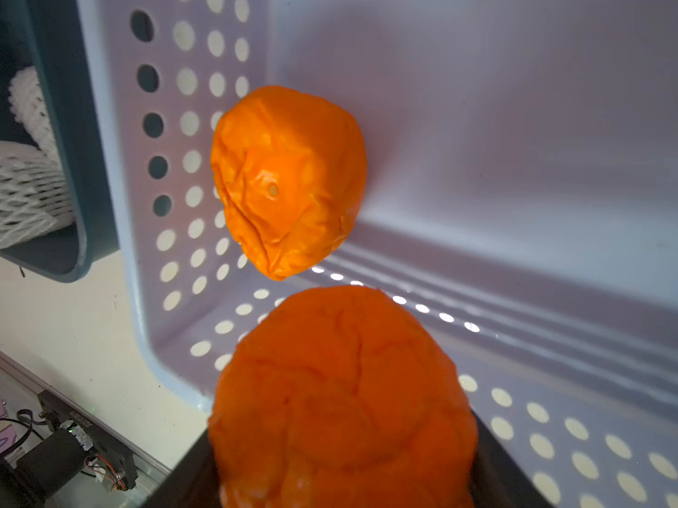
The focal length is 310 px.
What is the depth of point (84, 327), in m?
0.353
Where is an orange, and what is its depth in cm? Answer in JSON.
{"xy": [343, 423], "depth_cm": 6.3}
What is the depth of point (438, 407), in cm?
6.8
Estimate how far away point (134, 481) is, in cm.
42.6
